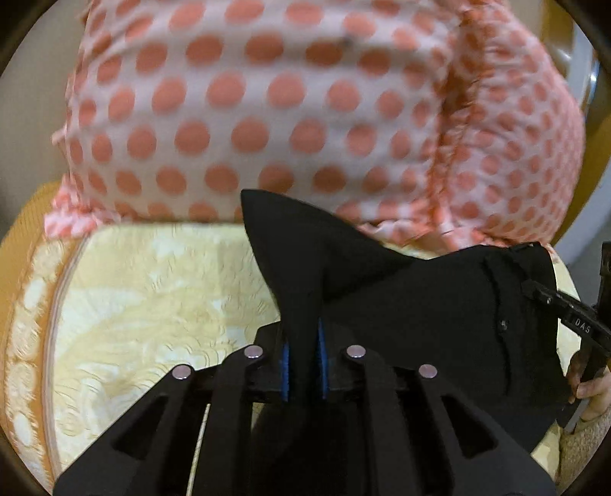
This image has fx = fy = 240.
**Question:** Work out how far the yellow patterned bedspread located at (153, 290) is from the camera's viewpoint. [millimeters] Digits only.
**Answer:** 164

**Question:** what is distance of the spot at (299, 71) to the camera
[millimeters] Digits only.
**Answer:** 144

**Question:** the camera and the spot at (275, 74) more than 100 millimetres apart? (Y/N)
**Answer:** Y

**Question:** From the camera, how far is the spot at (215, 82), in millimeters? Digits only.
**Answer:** 136

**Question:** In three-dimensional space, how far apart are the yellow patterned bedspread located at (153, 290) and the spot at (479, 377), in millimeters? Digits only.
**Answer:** 274

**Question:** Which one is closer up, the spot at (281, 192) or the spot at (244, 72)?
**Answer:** spot at (244, 72)

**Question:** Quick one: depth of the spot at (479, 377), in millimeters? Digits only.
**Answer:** 126

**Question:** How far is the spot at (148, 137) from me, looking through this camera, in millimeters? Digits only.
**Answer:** 147

